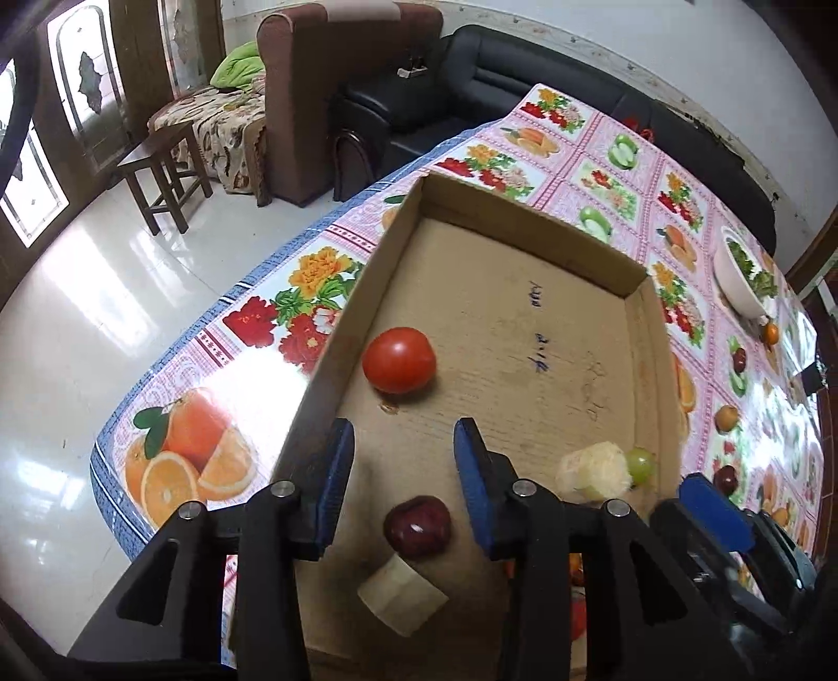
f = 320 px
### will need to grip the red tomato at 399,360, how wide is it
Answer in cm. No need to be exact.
3 centimeters.

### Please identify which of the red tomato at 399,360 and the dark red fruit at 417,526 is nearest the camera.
The dark red fruit.

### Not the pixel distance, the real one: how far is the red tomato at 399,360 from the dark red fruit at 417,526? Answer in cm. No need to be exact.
7 centimeters.

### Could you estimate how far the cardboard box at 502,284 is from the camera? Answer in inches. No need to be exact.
8 inches.

